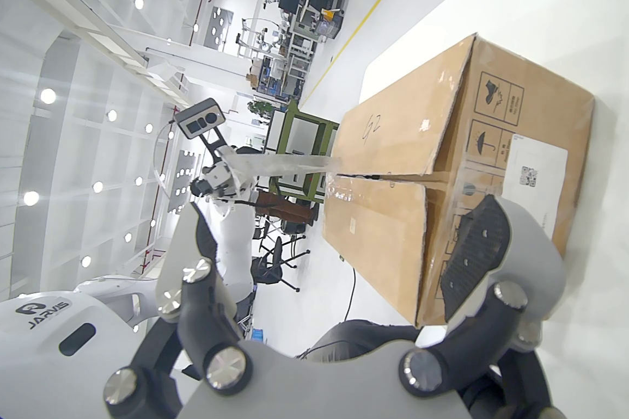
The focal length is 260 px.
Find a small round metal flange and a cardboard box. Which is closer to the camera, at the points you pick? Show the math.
Small round metal flange: pixel (121, 384), depth ~ 5.7 cm
Cardboard box: pixel (480, 121), depth ~ 19.8 cm
Comparison: 5.7 < 19.8
Closer: small round metal flange
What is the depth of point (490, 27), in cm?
39.0
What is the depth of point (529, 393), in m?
0.063
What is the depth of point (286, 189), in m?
2.110
